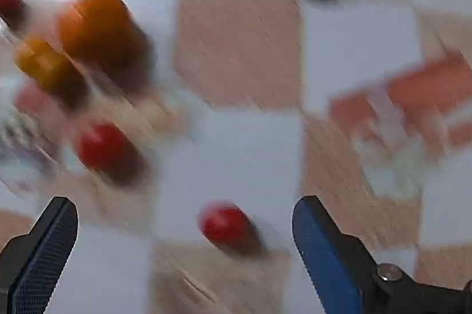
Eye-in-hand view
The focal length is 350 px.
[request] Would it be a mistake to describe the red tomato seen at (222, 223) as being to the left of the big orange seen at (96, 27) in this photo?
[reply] yes
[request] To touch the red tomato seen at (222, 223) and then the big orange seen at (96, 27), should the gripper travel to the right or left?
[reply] left
